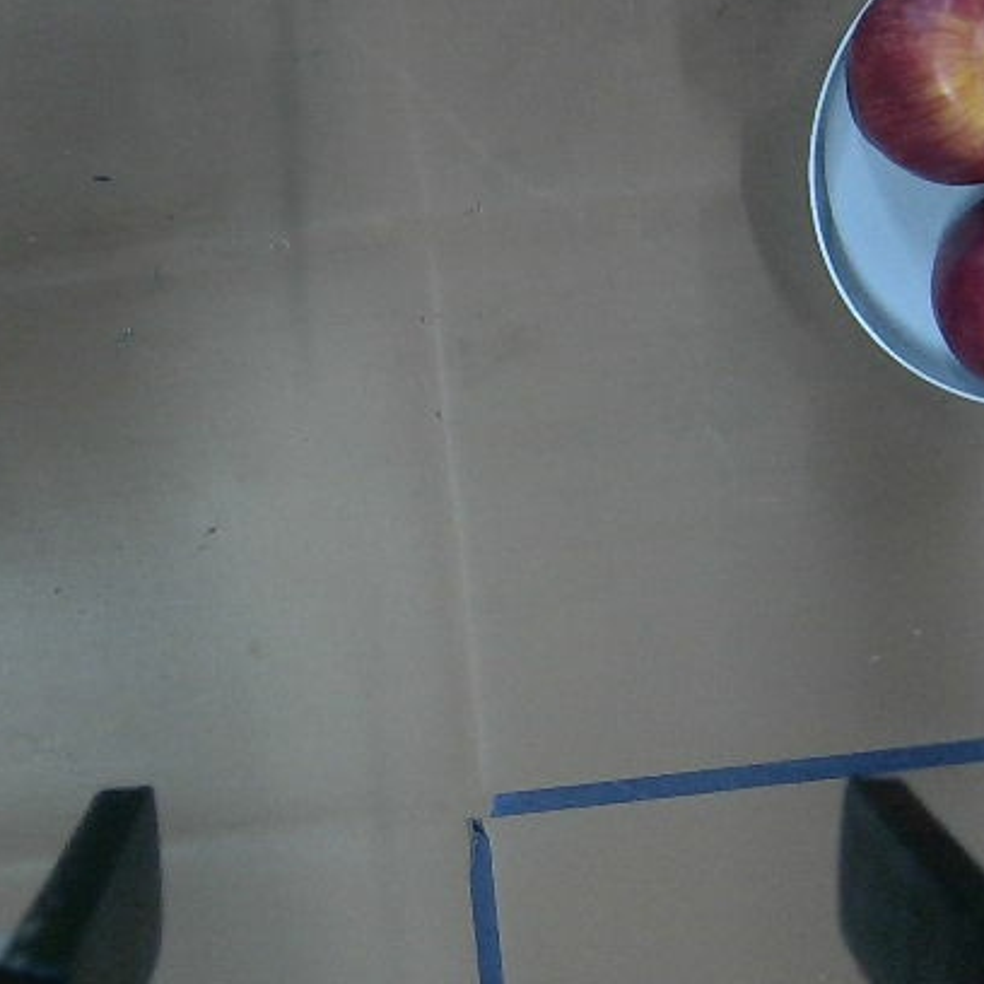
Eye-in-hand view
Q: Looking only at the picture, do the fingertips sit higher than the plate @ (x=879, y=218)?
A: no
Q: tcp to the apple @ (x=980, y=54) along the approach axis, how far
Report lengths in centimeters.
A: 20.8cm
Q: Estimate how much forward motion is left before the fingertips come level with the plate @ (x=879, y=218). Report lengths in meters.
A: 0.272m
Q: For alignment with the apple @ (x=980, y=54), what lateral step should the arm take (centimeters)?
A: right 16.5cm
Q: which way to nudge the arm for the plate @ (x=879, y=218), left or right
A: right
